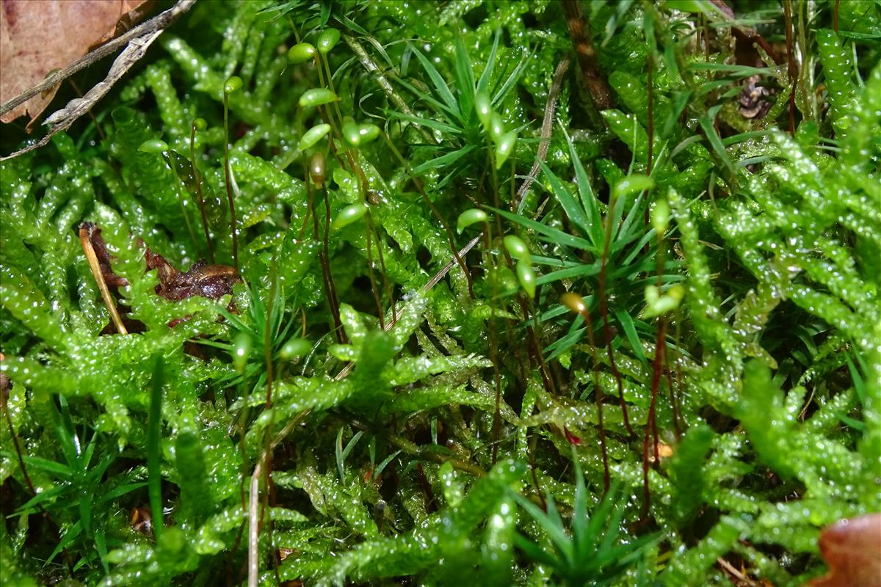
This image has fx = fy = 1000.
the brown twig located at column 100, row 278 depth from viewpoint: 13.4 centimetres
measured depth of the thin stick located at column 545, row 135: 13.1 centimetres
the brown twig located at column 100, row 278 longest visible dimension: 1.6 centimetres
